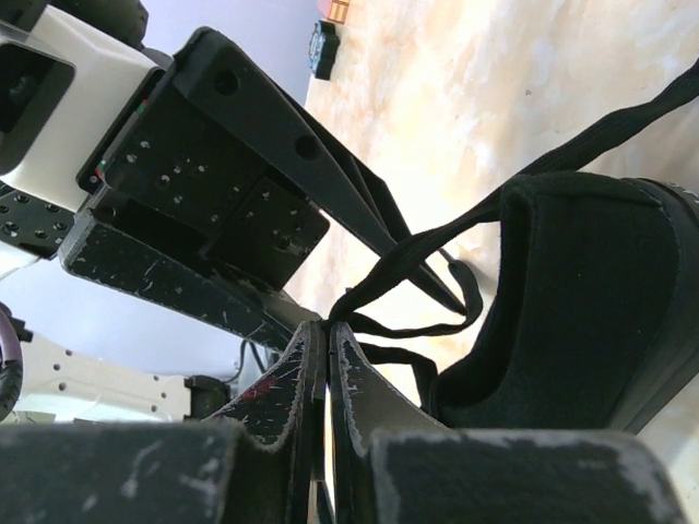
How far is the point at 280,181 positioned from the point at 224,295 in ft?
0.156

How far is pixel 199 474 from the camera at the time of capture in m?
0.031

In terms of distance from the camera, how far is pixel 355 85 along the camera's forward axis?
0.480 metres

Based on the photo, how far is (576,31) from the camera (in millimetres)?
215

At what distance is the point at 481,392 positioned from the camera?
16.6 centimetres

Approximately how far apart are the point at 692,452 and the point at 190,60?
0.666 feet

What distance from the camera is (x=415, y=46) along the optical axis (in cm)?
36.3

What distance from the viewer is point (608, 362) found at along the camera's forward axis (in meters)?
0.143

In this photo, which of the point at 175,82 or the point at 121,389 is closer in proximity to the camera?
the point at 175,82

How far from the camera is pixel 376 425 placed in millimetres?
74

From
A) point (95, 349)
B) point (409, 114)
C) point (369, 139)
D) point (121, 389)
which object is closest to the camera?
point (409, 114)

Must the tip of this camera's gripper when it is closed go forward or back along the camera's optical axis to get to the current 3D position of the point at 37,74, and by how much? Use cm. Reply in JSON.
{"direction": "back", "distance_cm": 2.4}

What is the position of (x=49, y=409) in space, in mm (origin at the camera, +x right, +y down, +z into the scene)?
(-297, 146, 456)

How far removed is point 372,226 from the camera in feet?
0.533

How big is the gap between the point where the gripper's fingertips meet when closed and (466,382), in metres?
0.059

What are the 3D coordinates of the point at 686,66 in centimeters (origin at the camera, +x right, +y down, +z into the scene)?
(11.8, -6.9, 16.7)

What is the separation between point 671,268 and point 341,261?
0.363 meters

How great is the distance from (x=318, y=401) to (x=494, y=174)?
20.2 centimetres

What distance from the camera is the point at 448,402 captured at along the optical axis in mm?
177

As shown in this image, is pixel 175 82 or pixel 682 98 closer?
pixel 175 82

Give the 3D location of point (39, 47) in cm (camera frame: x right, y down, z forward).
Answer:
(-8.1, -5.6, 12.0)

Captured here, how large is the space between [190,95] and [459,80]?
0.212m

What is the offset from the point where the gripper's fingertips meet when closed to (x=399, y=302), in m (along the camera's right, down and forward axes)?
(0.044, 0.009, 0.209)

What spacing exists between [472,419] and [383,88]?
32.1 centimetres

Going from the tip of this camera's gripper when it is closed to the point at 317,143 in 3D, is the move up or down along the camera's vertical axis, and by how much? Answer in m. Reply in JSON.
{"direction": "up", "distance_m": 0.061}

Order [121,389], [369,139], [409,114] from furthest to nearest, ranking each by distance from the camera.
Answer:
1. [121,389]
2. [369,139]
3. [409,114]

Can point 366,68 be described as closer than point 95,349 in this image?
Yes
